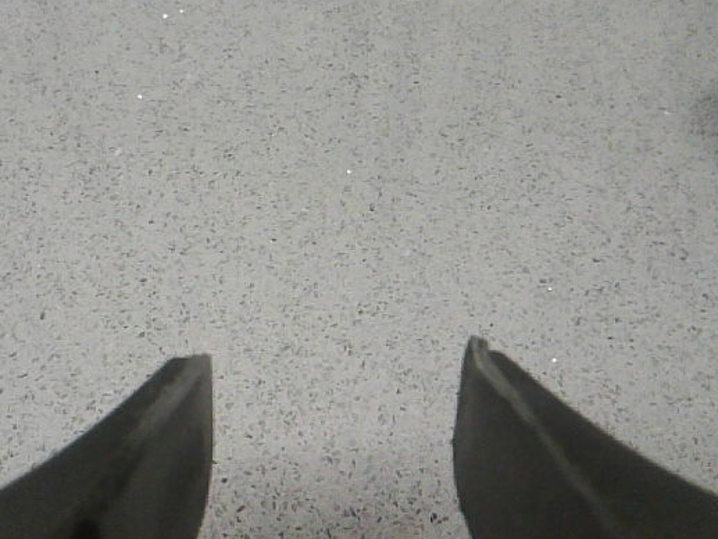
The distance from the camera to the spot at pixel x=86, y=210 is 351mm.
The distance from the camera to the spot at pixel x=67, y=507 is 71mm.
The distance from the camera to the spot at pixel x=381, y=363 is 315mm.
The distance from the camera to the spot at pixel x=203, y=32 is 429mm.
